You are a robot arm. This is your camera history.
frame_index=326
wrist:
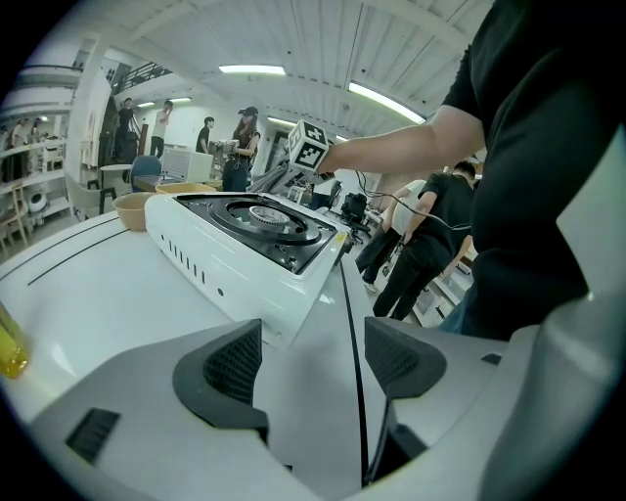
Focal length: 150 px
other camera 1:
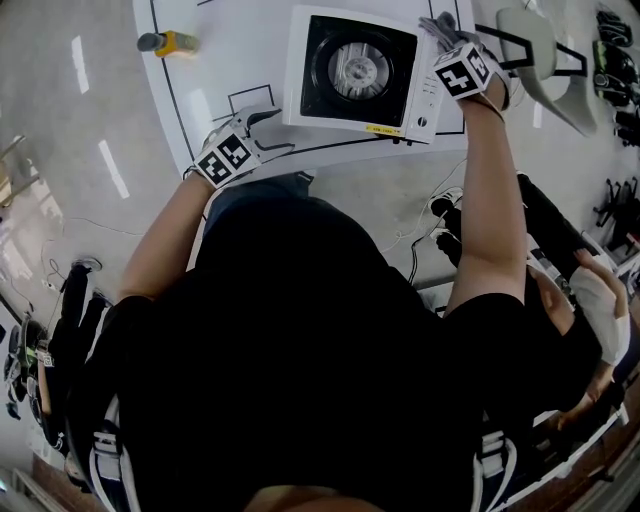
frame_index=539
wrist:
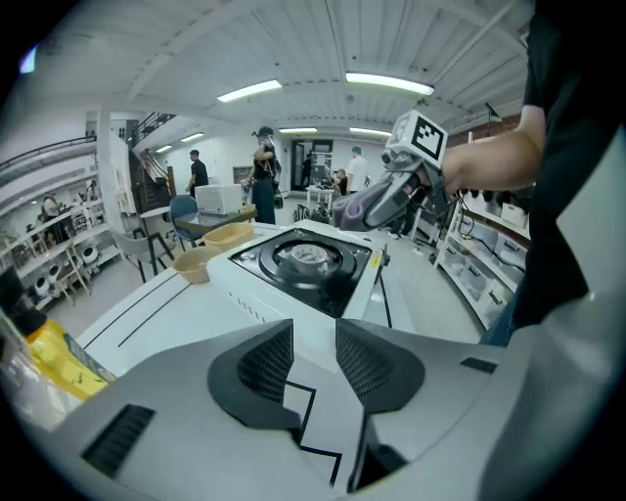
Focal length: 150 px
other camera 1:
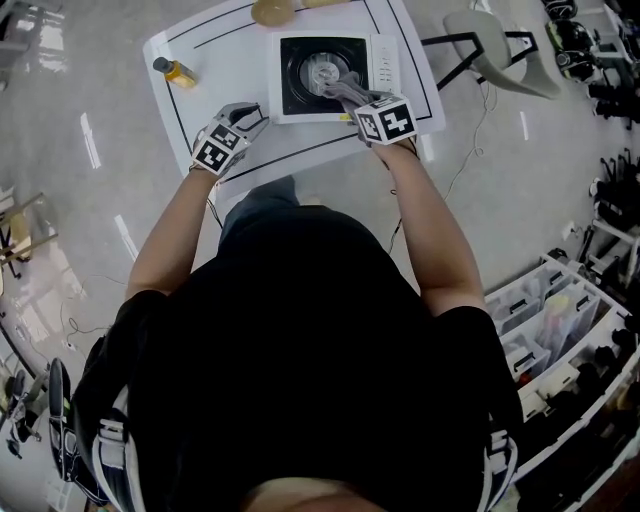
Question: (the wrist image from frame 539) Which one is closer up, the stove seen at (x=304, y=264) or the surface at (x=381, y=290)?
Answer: The nearer one is the stove seen at (x=304, y=264).

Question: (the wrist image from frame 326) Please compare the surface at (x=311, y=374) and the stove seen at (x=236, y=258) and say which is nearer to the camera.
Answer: The stove seen at (x=236, y=258) is nearer.

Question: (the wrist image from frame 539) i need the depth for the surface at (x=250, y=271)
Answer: About 226 millimeters from the camera.

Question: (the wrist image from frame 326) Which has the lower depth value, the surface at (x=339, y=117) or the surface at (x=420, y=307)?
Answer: The surface at (x=420, y=307), by the look of it.

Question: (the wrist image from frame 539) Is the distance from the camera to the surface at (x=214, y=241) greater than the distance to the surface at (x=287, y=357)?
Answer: Yes.

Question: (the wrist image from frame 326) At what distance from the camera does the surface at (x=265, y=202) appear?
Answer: The depth is 312 millimeters.

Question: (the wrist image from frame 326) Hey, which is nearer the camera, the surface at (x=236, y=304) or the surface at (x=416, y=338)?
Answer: That would be the surface at (x=416, y=338).

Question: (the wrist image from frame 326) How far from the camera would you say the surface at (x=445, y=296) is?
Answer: That's 1433 millimeters.

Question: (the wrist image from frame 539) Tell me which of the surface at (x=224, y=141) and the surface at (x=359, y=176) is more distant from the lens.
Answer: The surface at (x=224, y=141) sits farther back.

